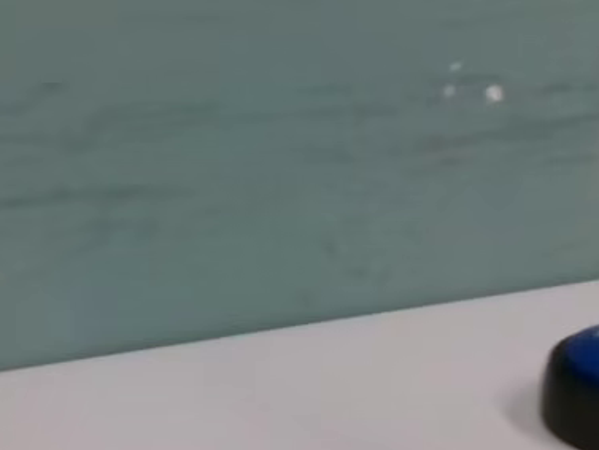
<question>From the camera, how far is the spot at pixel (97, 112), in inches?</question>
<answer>21.0 in.</answer>
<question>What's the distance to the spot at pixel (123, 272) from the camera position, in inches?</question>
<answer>22.0 in.</answer>
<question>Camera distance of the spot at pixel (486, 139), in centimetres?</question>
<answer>57.6 cm.</answer>
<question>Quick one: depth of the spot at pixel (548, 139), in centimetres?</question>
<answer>58.2 cm.</answer>
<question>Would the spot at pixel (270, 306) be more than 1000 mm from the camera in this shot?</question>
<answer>No.</answer>
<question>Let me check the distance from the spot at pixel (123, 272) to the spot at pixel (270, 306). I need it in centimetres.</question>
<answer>9.2 cm.</answer>
